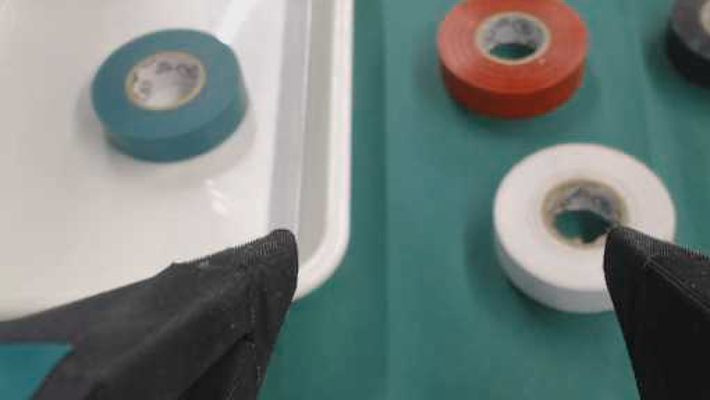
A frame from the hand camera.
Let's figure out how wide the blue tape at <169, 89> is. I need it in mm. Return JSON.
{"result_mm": 67}
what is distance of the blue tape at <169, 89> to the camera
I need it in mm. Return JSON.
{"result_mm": 426}
